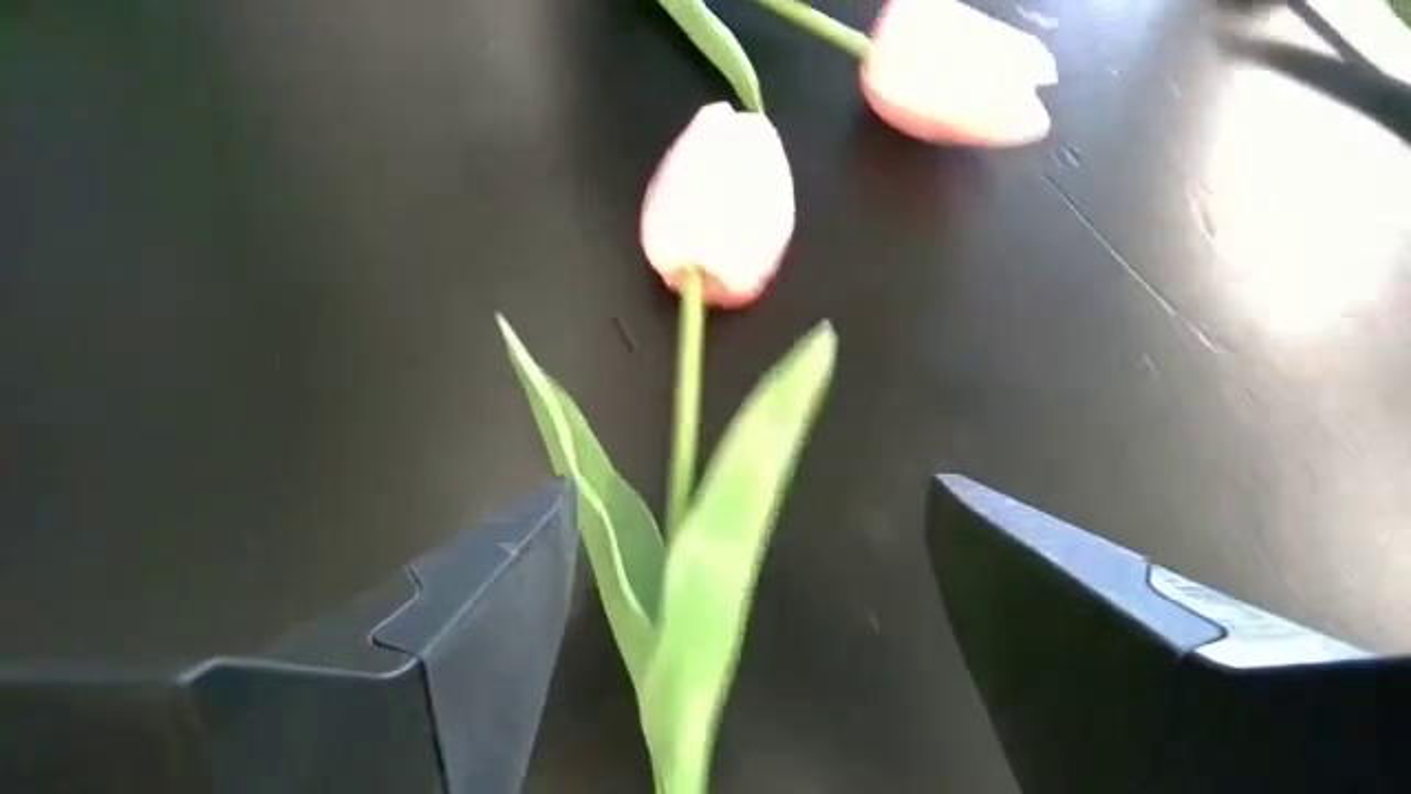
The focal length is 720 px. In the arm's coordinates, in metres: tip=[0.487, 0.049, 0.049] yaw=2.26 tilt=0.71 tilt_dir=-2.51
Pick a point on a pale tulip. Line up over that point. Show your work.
Pale tulip: pixel (717, 204)
Spot straight below the gripper: (744, 545)
Offset right in the image ≈ -0.007 m
Offset up in the image ≈ 0.075 m
Image right, in the arm's axes = (cos(yaw), sin(yaw)) = (cos(2.26), sin(2.26)) = (-0.636, 0.772)
Image up, in the arm's axes = (-sin(yaw), cos(yaw)) = (-0.772, -0.636)
Move = offset right × image right + offset up × image up = -0.007 × (-0.636, 0.772) + 0.075 × (-0.772, -0.636) = (-0.053, -0.053) m
Target = tip + move = (0.487, 0.049) + (-0.053, -0.053) = (0.434, -0.004) m
Distance to move = √((-0.053)² + (-0.053)²) = 0.075 m
Lined up to begin with (within 0.02 m)? 0.075 ≥ 0.02, so no
